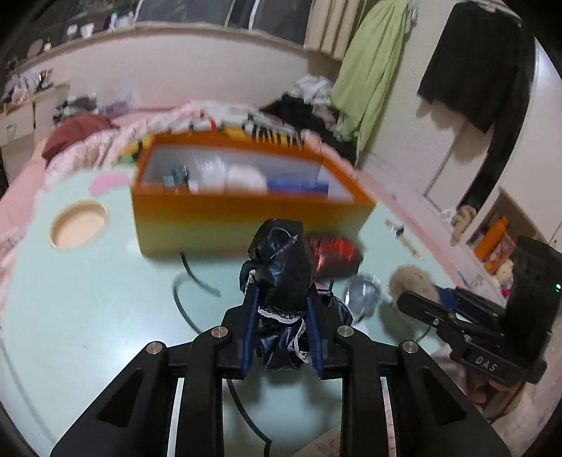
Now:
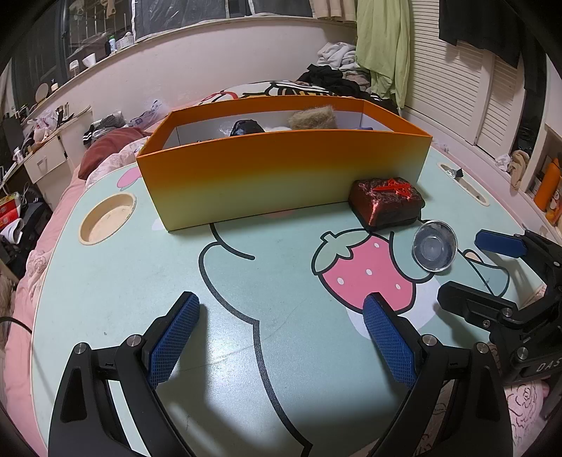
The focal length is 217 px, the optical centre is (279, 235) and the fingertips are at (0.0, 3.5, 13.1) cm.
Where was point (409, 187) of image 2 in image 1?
[352, 247]
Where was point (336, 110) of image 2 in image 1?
[299, 162]
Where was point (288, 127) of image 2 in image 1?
[255, 175]
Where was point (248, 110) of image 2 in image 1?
[223, 146]
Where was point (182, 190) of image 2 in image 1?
[164, 225]
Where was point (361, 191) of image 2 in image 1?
[312, 246]
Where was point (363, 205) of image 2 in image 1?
[311, 258]
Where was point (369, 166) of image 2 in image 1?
[320, 224]
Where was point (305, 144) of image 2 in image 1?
[272, 205]
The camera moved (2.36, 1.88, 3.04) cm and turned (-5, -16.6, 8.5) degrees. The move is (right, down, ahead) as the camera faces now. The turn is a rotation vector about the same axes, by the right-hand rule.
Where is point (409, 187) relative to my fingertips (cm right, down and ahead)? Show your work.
Match in image 1: (352, 247)
Lens distortion: too large to triangulate
Depth ≈ 15.4 cm
Right of the camera ≈ 10.8 cm
Down from the camera ≈ -4.0 cm
From the fingertips = (right, down, depth) − fingertips = (10.8, -4.0, 15.4) − (0.0, 3.5, 13.1) = (10.8, -7.5, 2.3) cm
Between the fingers? no
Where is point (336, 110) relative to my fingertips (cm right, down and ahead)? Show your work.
Match in image 1: (299, 162)
Lens distortion: too large to triangulate
Depth ≈ 23.4 cm
Right of the camera ≈ 7.2 cm
Down from the camera ≈ -15.6 cm
From the fingertips = (right, down, depth) − fingertips = (7.2, -15.6, 23.4) − (0.0, 3.5, 13.1) = (7.2, -19.1, 10.3) cm
Between the fingers? no
